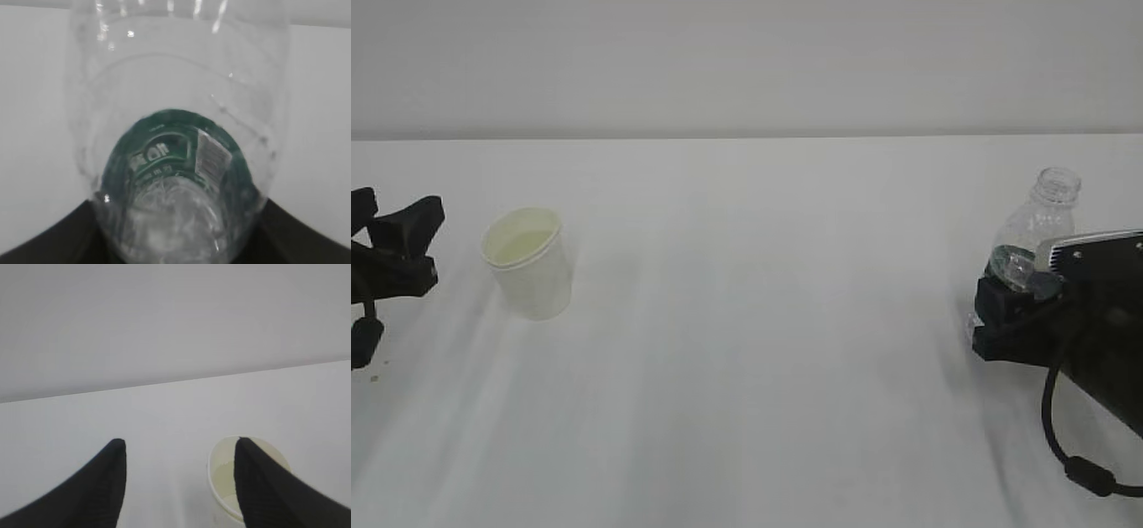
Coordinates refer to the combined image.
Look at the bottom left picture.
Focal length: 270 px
(1) Right or left: which way to slide the gripper toward the cup at (225, 476)?
Solution: right
(2) For the cup at (225, 476), give the up-or-down offset from the gripper's boresight in the wrist image. A rough figure will do.
Solution: 8 cm down
(3) Measured only along the gripper's pointing direction, how far away from the fingertips is the cup at (225, 476)? A rough figure will do.
Solution: 9 cm
